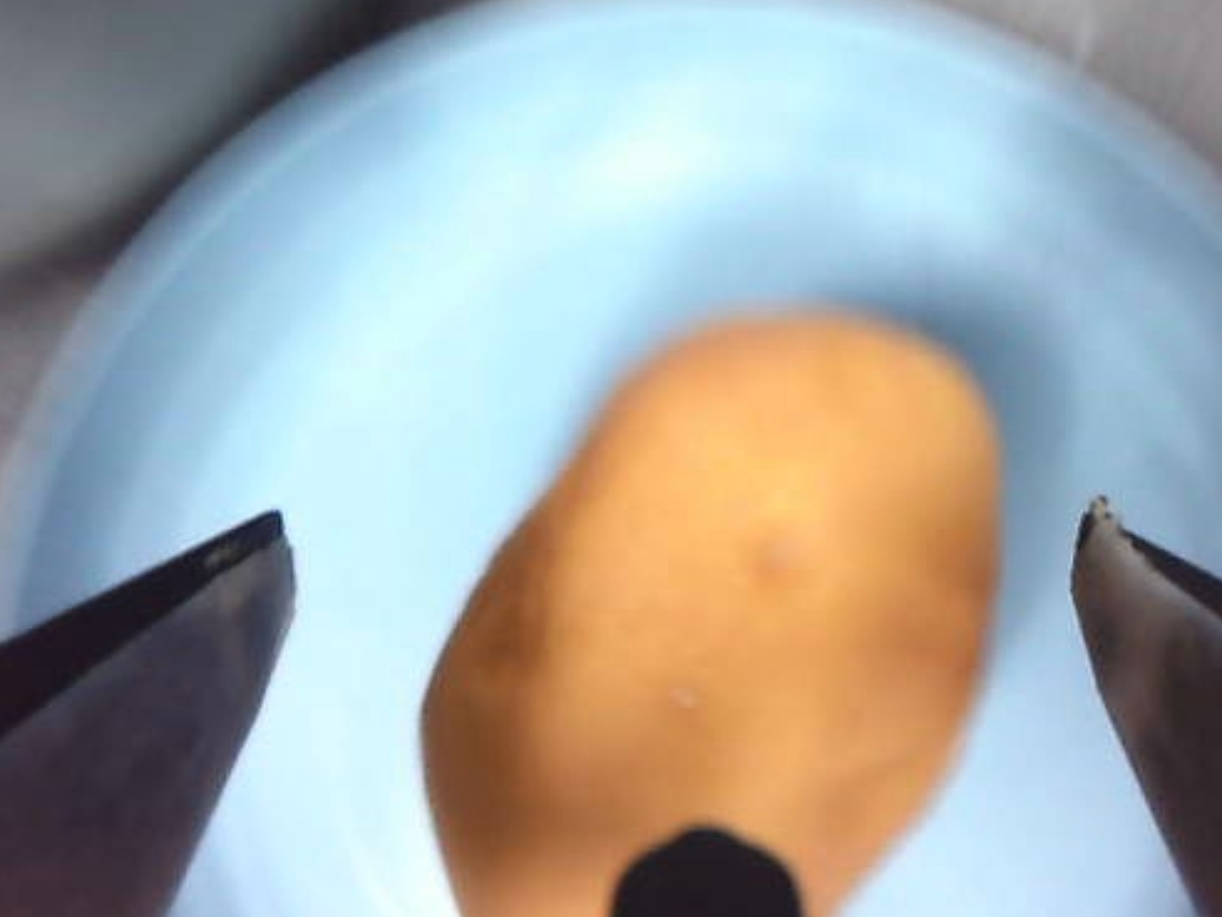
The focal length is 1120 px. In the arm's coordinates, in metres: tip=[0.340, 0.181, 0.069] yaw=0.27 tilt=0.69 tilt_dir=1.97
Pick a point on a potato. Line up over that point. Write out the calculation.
Potato: at (726, 629)
Where the gripper would land: (687, 543)
Error right in the picture: about 0.005 m
Error up in the picture: about -0.011 m
Picture right, in the arm's axes = (cos(yaw), sin(yaw)) = (cos(0.27), sin(0.27)) = (0.964, 0.267)
Picture up, in the arm's axes = (-sin(yaw), cos(yaw)) = (-0.267, 0.964)
Move = error right * picture right + error up * picture up = 0.005 * (0.964, 0.267) + (-0.011) * (-0.267, 0.964) = (0.008, -0.009) m
Goal = tip + move = (0.340, 0.181) + (0.008, -0.009) = (0.348, 0.172) m
Distance to move = sqrt(0.008^2 + (-0.009)^2) = 0.012 m
Lined up to begin with (within 0.02 m)? 0.012 < 0.02, so yes
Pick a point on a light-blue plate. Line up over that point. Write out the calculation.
Light-blue plate: at (378, 316)
Where the gripper would land: (687, 543)
Error right in the picture: about -0.057 m
Error up in the picture: about 0.043 m
Picture right, in the arm's axes = (cos(yaw), sin(yaw)) = (cos(0.27), sin(0.27)) = (0.964, 0.267)
Picture up, in the arm's axes = (-sin(yaw), cos(yaw)) = (-0.267, 0.964)
Move = error right * picture right + error up * picture up = -0.057 * (0.964, 0.267) + 0.043 * (-0.267, 0.964) = (-0.066, 0.026) m
Goal = tip + move = (0.340, 0.181) + (-0.066, 0.026) = (0.274, 0.207) m
Distance to move = sqrt((-0.066)^2 + 0.026^2) = 0.071 m
Lined up to begin with (within 0.02 m)? 0.071 >= 0.02, so no
